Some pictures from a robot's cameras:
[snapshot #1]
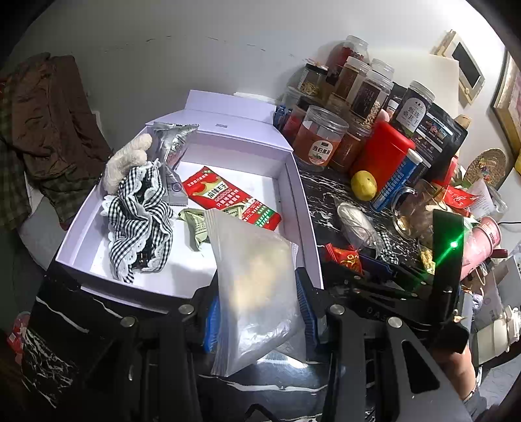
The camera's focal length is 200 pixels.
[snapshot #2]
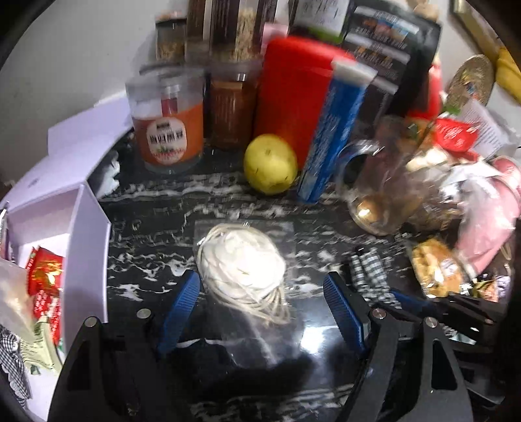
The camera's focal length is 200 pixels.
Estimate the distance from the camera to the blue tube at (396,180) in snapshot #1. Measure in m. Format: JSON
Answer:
{"estimate_m": 0.301}
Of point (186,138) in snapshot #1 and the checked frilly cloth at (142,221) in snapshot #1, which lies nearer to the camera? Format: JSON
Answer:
{"estimate": "checked frilly cloth at (142,221) in snapshot #1"}
